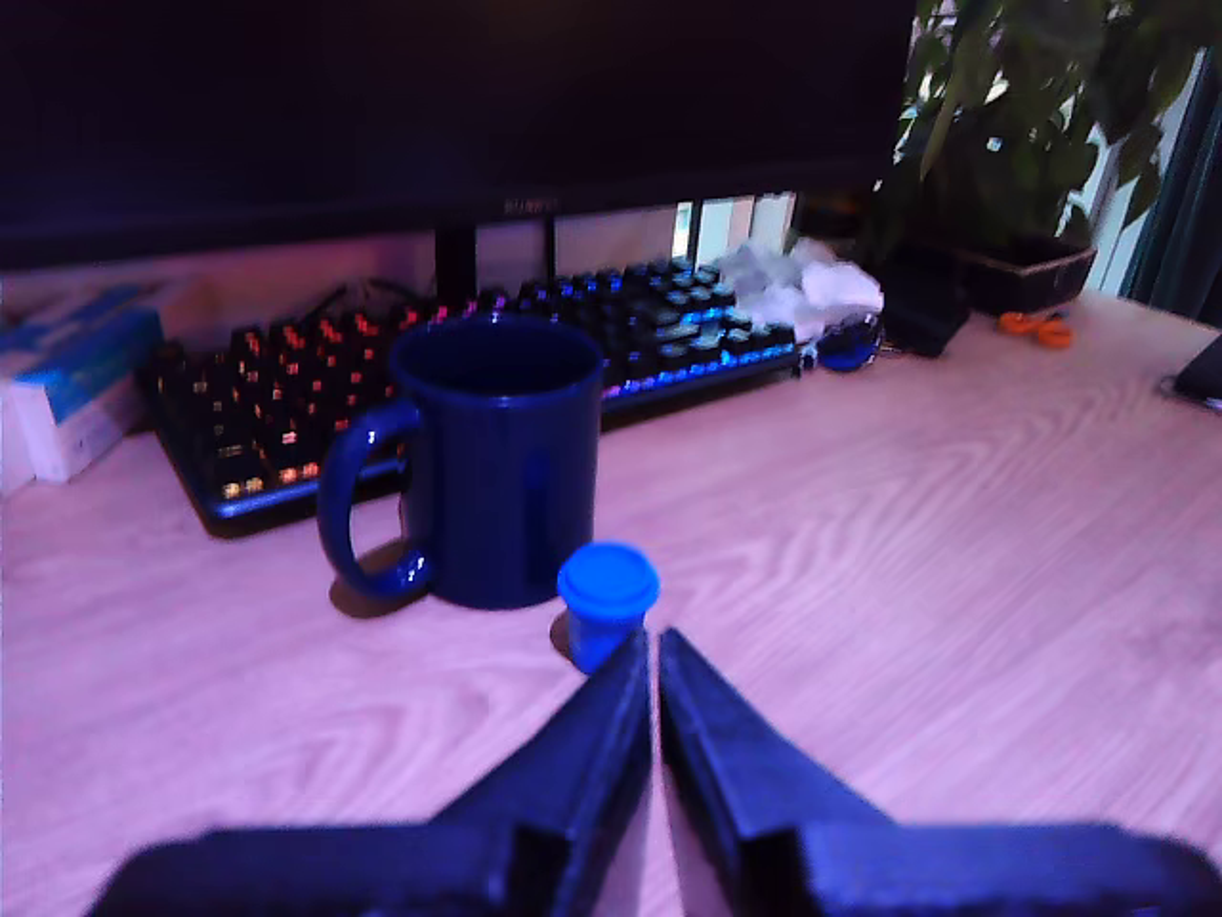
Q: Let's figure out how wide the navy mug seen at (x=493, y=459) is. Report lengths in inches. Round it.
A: approx. 4 in
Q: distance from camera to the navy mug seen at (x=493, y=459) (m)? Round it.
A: approx. 0.31 m
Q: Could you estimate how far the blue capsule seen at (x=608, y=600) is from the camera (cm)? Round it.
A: approx. 30 cm
